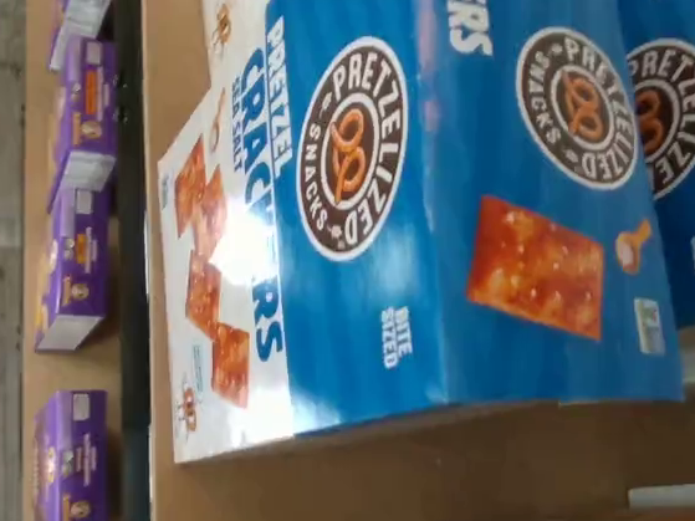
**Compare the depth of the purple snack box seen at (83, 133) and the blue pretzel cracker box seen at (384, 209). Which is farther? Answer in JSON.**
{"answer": "purple snack box"}

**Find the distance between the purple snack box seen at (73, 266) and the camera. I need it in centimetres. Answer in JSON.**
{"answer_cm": 76.8}

